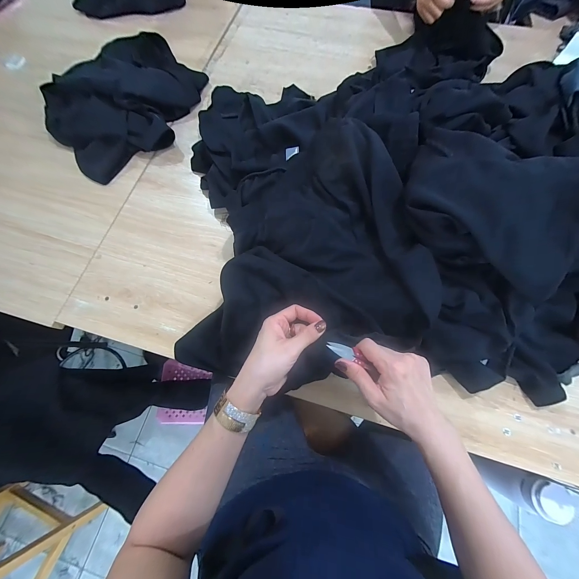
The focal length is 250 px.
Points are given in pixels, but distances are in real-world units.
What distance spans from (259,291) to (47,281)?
45.6 cm

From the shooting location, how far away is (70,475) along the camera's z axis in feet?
1.964

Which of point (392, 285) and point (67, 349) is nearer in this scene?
point (392, 285)

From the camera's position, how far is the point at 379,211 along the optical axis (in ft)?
1.231

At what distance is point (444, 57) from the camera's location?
2.230 ft

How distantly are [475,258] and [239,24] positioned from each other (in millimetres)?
995

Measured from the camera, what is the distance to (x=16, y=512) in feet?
3.326

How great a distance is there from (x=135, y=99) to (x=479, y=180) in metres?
0.771

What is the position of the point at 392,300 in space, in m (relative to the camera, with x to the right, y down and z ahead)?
(0.153, 0.016, 0.377)

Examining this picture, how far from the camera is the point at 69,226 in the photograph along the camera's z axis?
562 millimetres

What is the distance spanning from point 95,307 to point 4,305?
186mm

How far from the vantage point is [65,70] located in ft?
2.207

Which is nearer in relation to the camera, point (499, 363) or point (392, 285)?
point (392, 285)

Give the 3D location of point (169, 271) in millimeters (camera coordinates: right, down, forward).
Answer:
(-252, -38, 528)

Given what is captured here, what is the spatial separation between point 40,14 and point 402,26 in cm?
113.1

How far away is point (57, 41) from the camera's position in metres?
0.762

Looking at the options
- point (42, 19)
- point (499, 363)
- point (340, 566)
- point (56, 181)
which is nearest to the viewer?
point (340, 566)

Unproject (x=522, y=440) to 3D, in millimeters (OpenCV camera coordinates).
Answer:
(376, 243, 407)

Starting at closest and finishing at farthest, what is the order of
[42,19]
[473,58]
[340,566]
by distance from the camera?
1. [340,566]
2. [473,58]
3. [42,19]

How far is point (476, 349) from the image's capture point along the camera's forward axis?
0.412m

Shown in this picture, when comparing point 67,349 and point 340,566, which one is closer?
point 340,566

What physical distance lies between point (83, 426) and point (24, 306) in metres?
0.310

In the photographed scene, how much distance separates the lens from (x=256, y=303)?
1.284 ft
